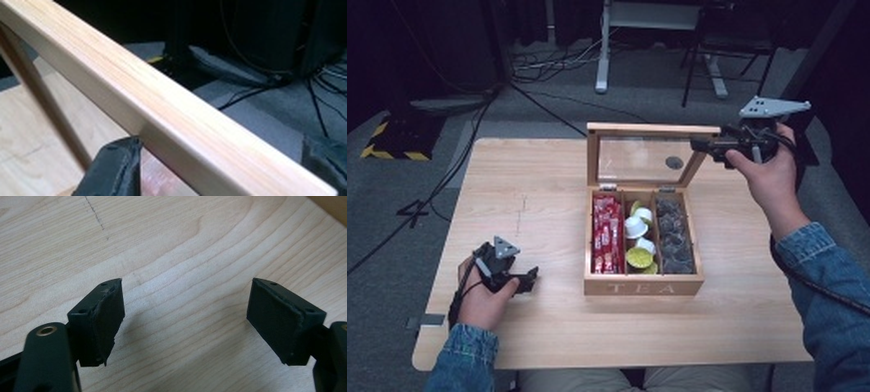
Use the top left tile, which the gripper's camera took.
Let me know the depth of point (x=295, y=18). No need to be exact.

about 1.6 meters

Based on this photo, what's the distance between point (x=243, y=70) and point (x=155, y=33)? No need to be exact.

about 0.5 meters

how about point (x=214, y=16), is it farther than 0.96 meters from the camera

yes

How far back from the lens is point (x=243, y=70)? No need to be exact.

about 1.8 meters

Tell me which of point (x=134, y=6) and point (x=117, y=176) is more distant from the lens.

point (x=134, y=6)

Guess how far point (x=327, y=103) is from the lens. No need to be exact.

about 1.7 meters

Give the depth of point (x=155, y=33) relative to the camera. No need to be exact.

about 1.7 meters

